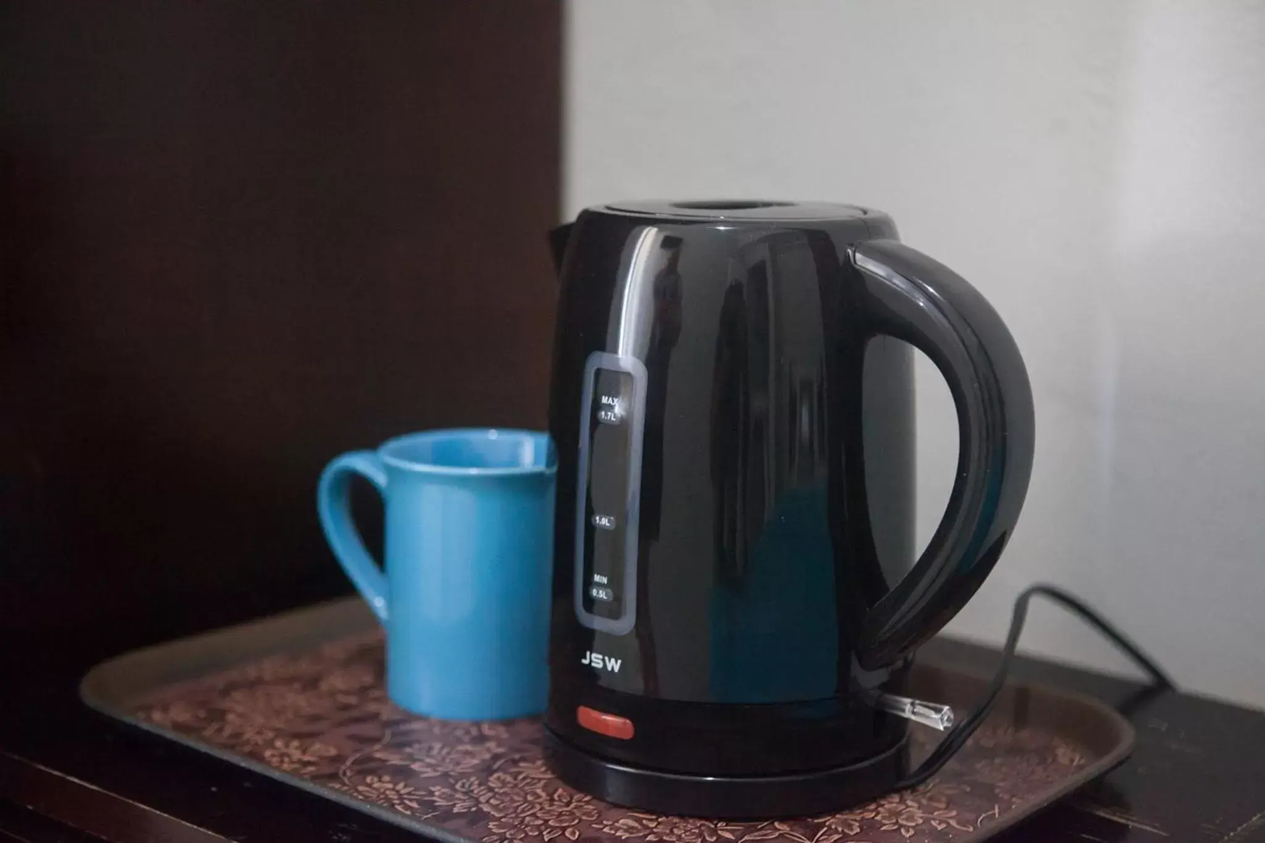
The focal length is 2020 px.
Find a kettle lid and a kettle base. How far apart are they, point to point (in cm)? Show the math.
Kettle lid: at (736, 209), depth ~ 82.0 cm
Kettle base: at (726, 789), depth ~ 77.8 cm
Difference in the image plane ~ 22.8 cm
Depth difference = 82.0 - 77.8 = 4.2 cm
Straight-line distance = sqrt(difference in the image plane**2 + depth difference**2) = sqrt(22.8**2 + 4.2**2) = 23.2 cm
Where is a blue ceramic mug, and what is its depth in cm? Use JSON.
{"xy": [456, 565], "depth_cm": 90.1}
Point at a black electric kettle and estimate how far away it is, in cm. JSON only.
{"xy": [758, 499], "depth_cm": 76.8}
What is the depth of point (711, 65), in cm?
111.2
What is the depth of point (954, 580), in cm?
74.7
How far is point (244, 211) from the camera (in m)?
1.00
